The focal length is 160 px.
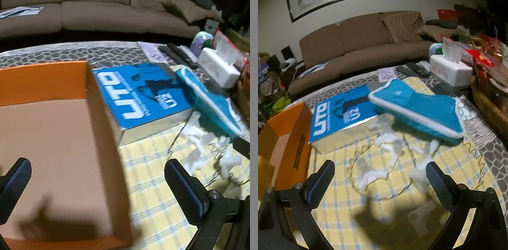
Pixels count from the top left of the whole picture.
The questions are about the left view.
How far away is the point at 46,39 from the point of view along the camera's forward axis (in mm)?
802

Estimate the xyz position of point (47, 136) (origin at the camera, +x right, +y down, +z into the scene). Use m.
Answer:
(-0.138, 0.022, 0.263)

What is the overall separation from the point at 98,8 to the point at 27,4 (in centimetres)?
65.2

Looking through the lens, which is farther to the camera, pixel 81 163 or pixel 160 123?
pixel 160 123

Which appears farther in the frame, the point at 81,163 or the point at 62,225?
the point at 81,163

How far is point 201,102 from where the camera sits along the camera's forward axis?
0.31 m

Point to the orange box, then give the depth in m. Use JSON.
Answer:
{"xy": [47, 128], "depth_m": 0.272}

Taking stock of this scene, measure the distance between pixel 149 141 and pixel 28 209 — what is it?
0.812ft

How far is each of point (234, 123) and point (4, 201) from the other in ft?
1.41

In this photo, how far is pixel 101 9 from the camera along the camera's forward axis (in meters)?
0.93

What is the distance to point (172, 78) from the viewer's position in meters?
0.37

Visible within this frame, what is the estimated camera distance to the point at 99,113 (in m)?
0.24

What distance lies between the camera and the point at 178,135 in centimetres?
33.8

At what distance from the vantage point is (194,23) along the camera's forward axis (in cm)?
114.1

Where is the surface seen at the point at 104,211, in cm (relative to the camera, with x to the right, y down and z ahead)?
(-2.5, 13.0, 21.3)

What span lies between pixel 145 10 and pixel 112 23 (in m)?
0.51

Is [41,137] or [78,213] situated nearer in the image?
[78,213]

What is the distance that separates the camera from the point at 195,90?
29.6cm
